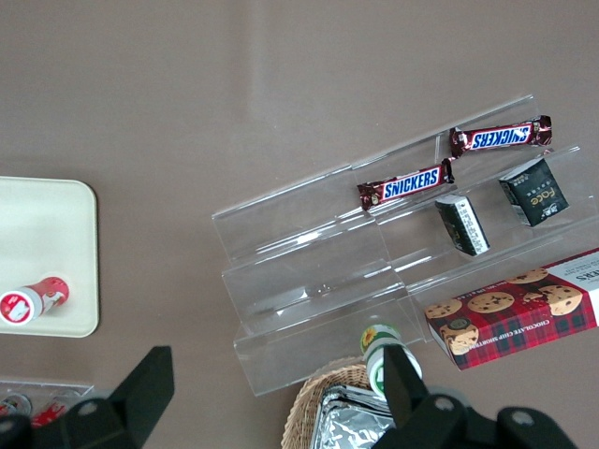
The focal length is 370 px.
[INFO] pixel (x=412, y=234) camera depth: 23.2 inches
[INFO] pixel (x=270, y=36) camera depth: 21.9 inches
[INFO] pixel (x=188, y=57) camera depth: 22.1 inches
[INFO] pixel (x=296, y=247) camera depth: 22.8 inches
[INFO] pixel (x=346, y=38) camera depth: 21.9 inches
